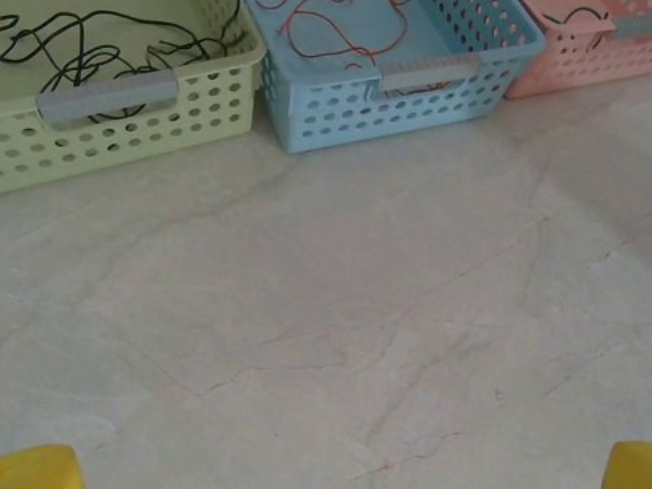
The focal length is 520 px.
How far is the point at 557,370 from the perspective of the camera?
1.142 feet

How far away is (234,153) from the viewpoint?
1.328ft

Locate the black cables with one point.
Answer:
(81, 53)

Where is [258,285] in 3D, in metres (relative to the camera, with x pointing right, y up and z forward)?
(-0.045, -0.028, 0.352)

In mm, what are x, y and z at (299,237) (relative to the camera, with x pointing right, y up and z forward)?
(-19, 5, 374)

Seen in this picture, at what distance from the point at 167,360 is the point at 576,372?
27.2 centimetres

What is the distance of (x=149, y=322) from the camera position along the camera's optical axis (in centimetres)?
32.8

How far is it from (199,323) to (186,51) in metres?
0.24

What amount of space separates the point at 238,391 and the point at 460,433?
0.14 meters

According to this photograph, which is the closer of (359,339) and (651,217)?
(359,339)

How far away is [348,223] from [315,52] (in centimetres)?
17.7

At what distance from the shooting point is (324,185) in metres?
0.40

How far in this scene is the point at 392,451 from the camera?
1.006 feet

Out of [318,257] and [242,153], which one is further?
[242,153]

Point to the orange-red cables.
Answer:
[352, 27]

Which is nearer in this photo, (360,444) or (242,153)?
(360,444)

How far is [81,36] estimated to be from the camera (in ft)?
1.43

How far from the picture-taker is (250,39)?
0.36m

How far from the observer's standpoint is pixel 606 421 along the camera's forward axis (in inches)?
13.12
